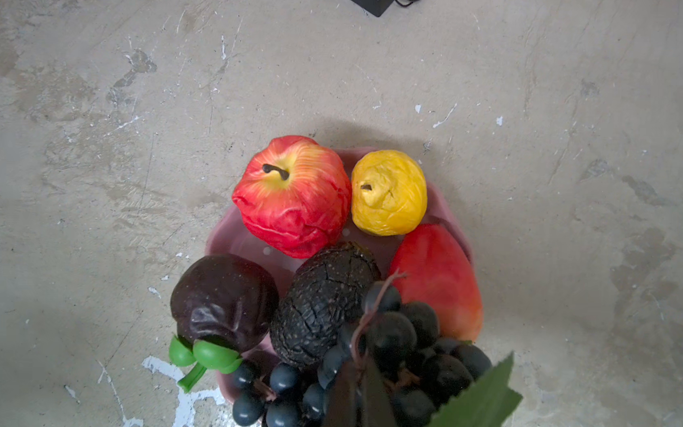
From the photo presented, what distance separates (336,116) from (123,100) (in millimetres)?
205

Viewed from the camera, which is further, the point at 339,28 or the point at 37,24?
the point at 37,24

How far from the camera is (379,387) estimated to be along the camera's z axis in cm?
7.7

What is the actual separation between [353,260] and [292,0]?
0.262 metres

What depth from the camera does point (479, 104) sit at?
0.240m

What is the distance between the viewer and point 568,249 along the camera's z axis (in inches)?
8.09

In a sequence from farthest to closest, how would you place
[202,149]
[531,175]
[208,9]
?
[208,9] > [202,149] > [531,175]

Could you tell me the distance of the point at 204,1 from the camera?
0.955 feet

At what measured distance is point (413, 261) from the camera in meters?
0.166

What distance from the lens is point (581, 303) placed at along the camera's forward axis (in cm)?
19.6

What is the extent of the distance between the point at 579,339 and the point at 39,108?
50.6cm

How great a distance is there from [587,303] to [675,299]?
6.5cm

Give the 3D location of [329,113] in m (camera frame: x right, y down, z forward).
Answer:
(-0.010, -0.084, 0.250)

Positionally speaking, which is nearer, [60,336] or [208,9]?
[60,336]

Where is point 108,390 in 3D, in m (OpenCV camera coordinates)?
(-0.178, 0.126, 0.213)

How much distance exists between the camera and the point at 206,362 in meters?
0.149

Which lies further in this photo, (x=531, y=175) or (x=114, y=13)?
(x=114, y=13)

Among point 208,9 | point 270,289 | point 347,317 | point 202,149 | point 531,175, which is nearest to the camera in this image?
point 347,317

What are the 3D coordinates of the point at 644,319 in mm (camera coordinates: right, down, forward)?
(226, 74, 189)

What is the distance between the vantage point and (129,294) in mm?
228

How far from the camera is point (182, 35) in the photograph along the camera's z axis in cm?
28.3

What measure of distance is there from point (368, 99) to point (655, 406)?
306 mm

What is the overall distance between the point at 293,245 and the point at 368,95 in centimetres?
15.5
